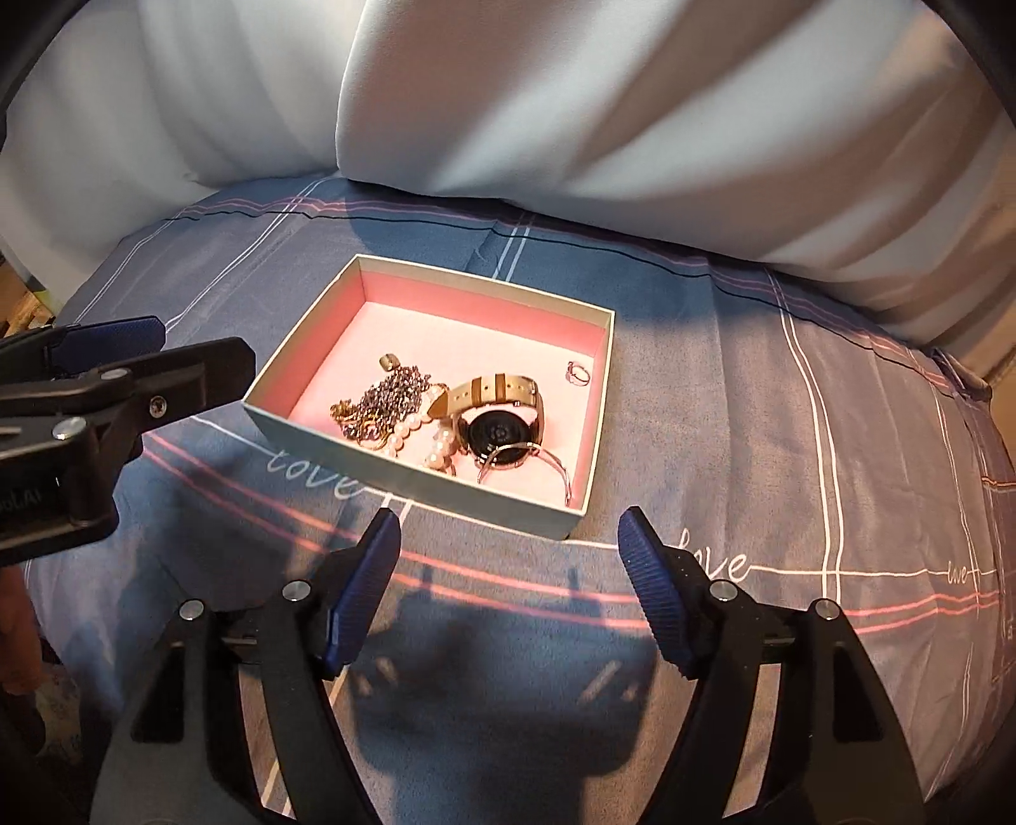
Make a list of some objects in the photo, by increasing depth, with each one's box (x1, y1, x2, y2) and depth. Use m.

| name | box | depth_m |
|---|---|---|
| watch with beige strap | [428, 373, 544, 468] | 0.242 |
| dark beaded necklace | [331, 366, 431, 444] | 0.255 |
| ring | [566, 361, 591, 386] | 0.287 |
| pink jewelry box | [243, 255, 614, 539] | 0.302 |

